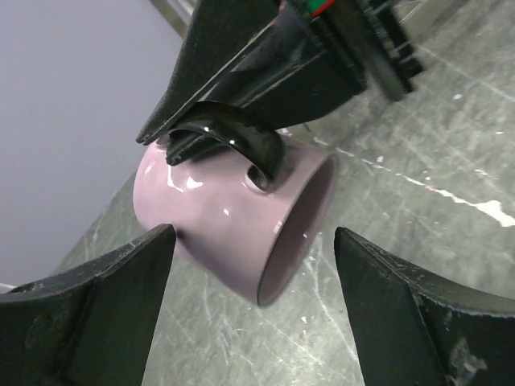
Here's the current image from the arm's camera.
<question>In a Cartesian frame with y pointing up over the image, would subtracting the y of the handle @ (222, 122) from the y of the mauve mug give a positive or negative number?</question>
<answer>negative</answer>
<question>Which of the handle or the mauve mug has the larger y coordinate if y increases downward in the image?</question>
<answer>the mauve mug</answer>
